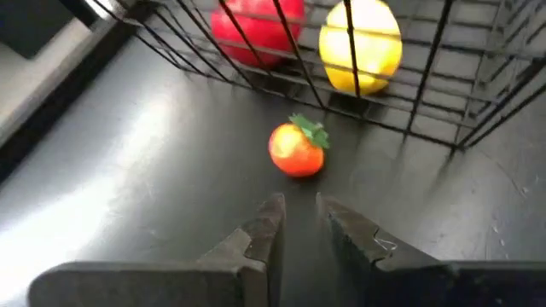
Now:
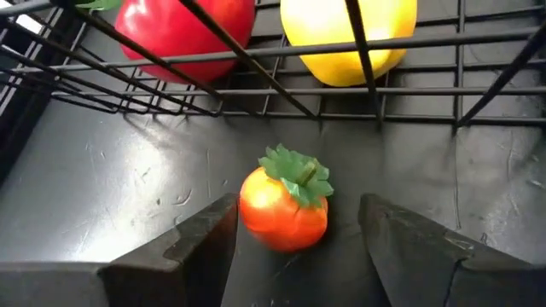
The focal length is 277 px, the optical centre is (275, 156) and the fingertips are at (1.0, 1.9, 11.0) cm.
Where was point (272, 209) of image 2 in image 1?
[293, 144]
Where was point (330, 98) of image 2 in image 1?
[336, 98]
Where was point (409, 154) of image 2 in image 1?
[374, 148]
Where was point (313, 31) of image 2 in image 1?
[337, 54]
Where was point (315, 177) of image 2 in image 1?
[320, 134]
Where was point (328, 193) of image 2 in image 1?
[325, 146]
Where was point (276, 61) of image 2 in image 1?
[309, 66]
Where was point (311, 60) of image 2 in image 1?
[330, 70]
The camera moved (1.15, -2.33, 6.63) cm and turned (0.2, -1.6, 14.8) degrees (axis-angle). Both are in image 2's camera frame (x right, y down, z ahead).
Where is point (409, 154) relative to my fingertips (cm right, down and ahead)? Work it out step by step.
In image 1: (374, 148)
Lens distortion: small
Corrected for the turn = (374, 148) rotated by (-0.2, 1.6, -14.8) degrees = (377, 123)
Parallax in x = 377 - 409 = -32 px
Pixels from centre = 377 - 275 = 102 px
Depth = (focal length * move right - pixels from centre * move ahead) / parallax = (277 * 1.15 - 102 * 6.63) / (-32) = (318.55 - 676.26) / (-32) = -357.71 / (-32) = 11.2 cm
Right of the camera = (x - centre x) * depth / focal length = (409 - 275) * 11.2 / 277 = 5.4 cm
Down from the camera = (y - centre y) * depth / focal length = (154 - 156) * 11.2 / 277 = -0.1 cm
From the fingertips = (right, down, depth) - fingertips = (5.4, -0.1, 11.2) - (1.0, 1.9, 11.0) = (4.4, -2.0, 0.2) cm
Would closing now pinch that exact spot? maybe
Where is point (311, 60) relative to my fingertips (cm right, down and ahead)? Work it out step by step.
In image 1: (330, 70)
Lens distortion: small
Corrected for the turn = (330, 70) rotated by (-0.2, 1.6, -14.8) degrees = (314, 58)
Parallax in x = 314 - 311 = 3 px, too small to triangulate
Estimated depth: about 10.5 cm
Right of the camera = (x - centre x) * depth / focal length = (311 - 275) * 10.5 / 277 = 1.4 cm
Down from the camera = (y - centre y) * depth / focal length = (60 - 156) * 10.5 / 277 = -3.6 cm
From the fingertips = (right, down, depth) - fingertips = (1.4, -3.6, 10.5) - (1.0, 1.9, 11.0) = (0.4, -5.5, -0.5) cm
Would closing now pinch that exact spot? no
